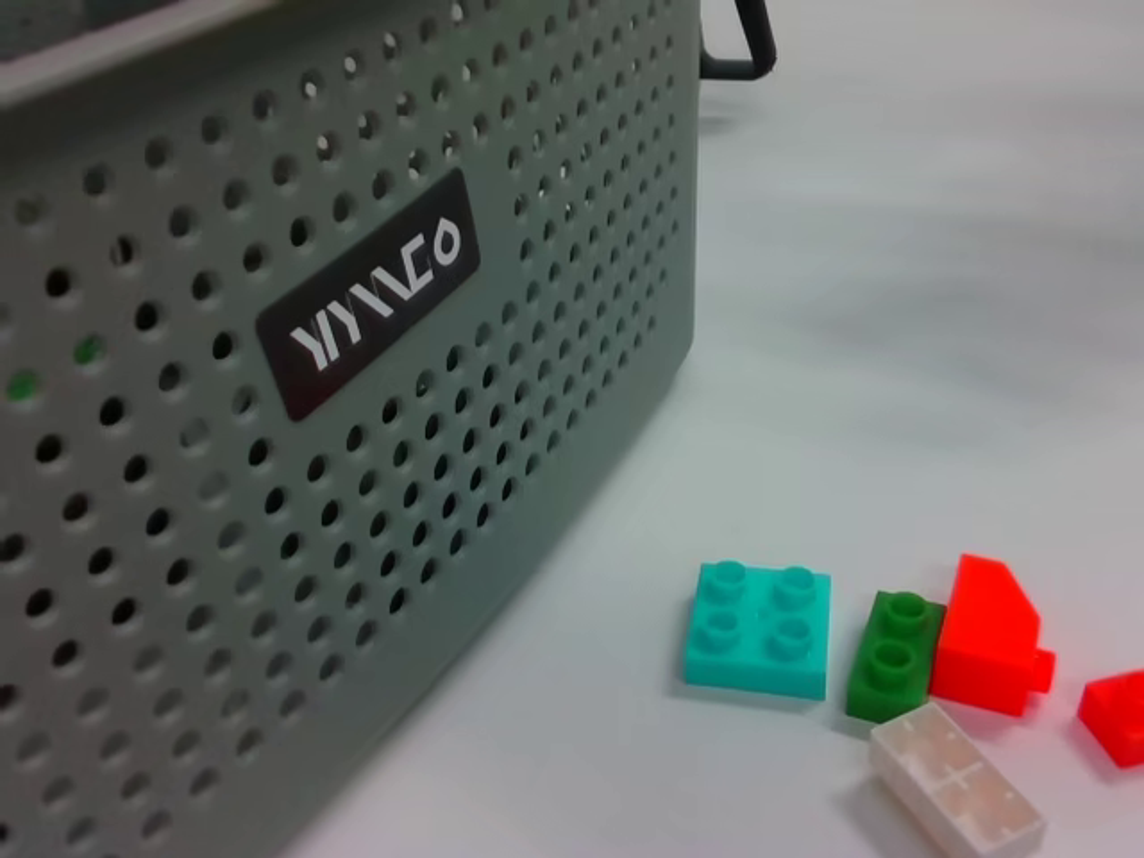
The photo places the teal block at (760, 626) at a depth of 0.251 m.
For the teal block at (760, 626), the width is 0.031 m.
